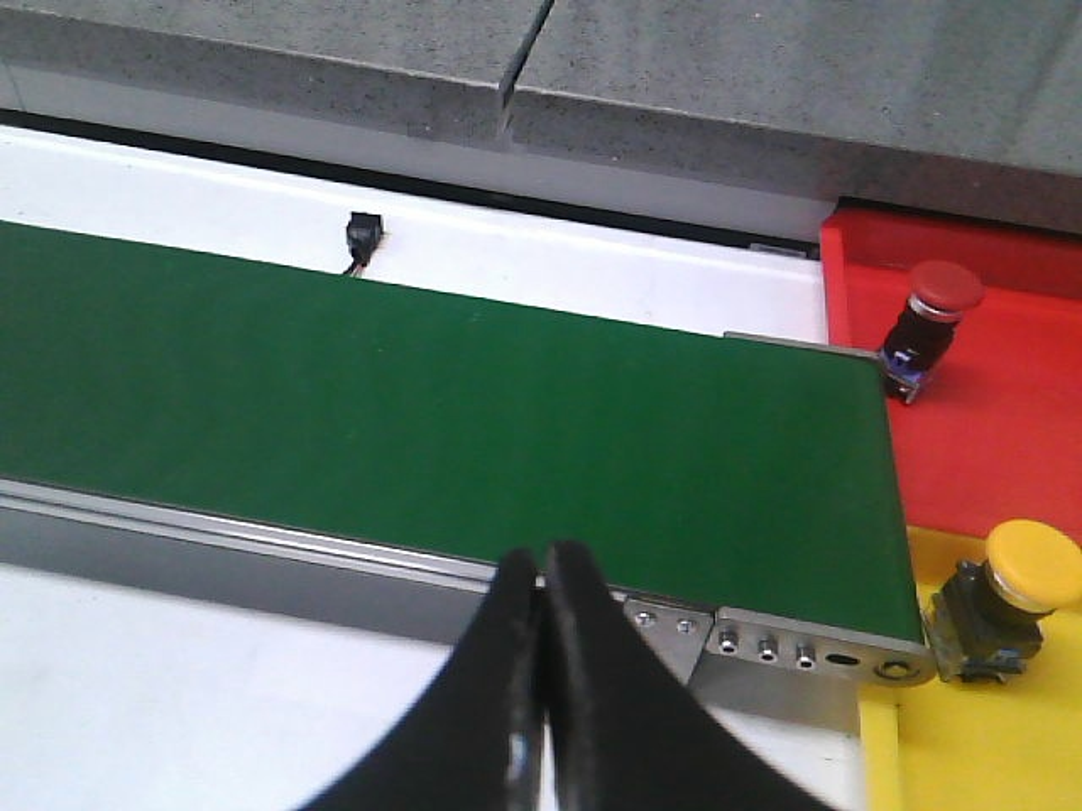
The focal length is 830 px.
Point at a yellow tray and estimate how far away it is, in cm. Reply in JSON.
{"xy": [952, 744], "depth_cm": 34.5}
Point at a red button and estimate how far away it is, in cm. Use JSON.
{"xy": [944, 286], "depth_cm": 43.3}
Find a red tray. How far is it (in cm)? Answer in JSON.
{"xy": [989, 438], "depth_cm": 46.5}
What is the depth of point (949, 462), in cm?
45.1
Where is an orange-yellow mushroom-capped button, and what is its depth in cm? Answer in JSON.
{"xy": [1035, 558], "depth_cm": 32.0}
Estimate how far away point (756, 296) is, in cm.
54.1
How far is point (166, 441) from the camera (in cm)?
34.3
